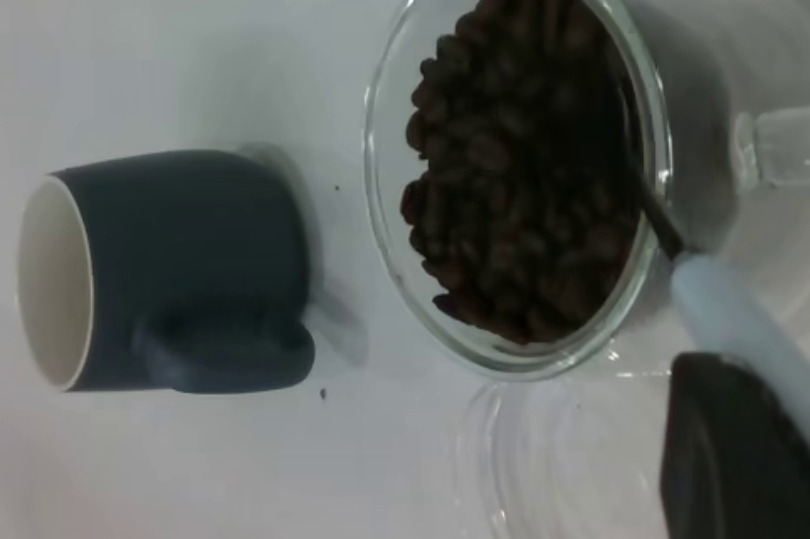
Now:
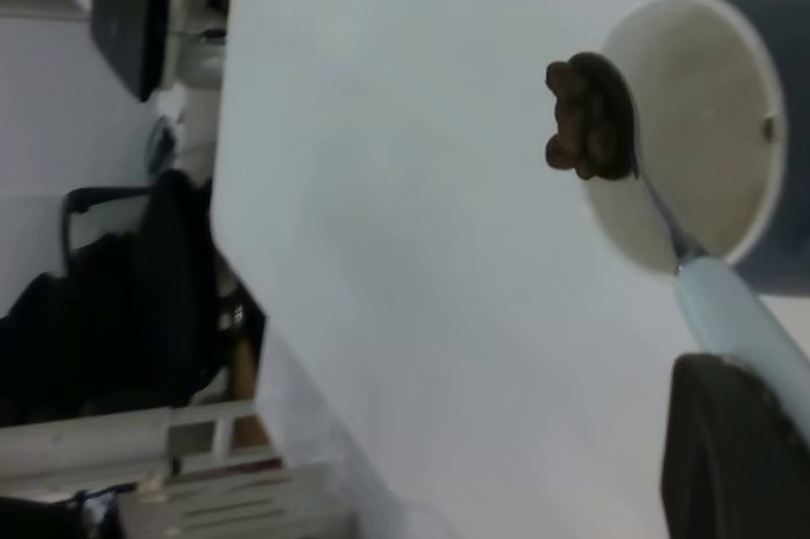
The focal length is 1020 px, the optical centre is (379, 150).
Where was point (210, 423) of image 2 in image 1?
out of view
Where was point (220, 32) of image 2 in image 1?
out of view
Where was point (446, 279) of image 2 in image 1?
[64, 467]
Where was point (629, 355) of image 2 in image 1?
[174, 487]
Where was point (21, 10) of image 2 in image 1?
out of view
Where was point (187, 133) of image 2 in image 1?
out of view
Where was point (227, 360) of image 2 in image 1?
out of view
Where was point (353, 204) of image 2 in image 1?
out of view
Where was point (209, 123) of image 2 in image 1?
out of view
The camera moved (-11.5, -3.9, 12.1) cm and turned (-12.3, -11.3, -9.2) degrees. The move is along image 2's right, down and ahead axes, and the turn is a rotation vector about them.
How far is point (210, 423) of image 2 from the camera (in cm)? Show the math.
In image 1: out of view, so can't triangulate
Depth by eye: about 180.0 cm
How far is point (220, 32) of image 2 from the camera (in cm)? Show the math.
In image 1: out of view, so can't triangulate
Depth by eye: about 135.7 cm
